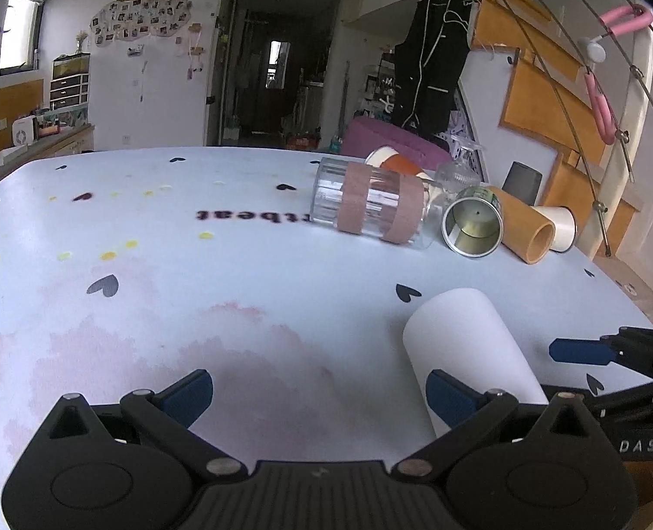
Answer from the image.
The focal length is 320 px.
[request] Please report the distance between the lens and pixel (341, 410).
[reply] 16.4 cm
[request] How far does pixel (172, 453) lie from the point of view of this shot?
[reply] 5.8 cm
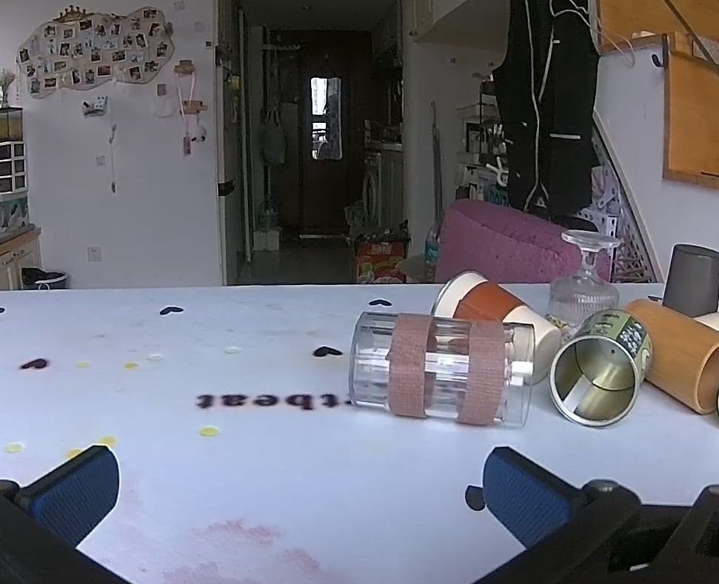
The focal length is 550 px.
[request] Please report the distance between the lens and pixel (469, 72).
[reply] 265.8 cm
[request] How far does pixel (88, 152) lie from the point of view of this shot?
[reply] 268.0 cm
